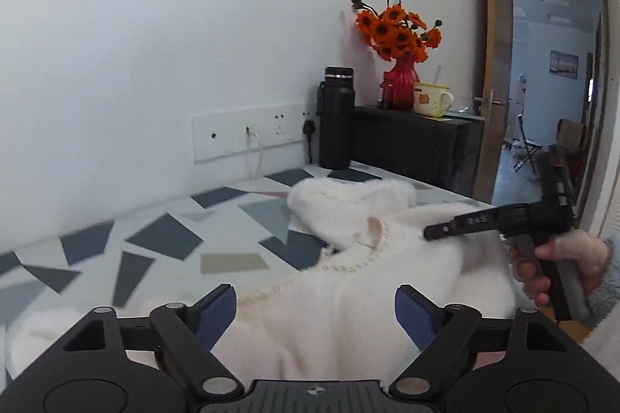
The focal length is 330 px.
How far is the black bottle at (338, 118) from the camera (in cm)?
77.7
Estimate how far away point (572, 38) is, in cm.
246.0
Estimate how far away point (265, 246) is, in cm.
45.4
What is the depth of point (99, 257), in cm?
39.6
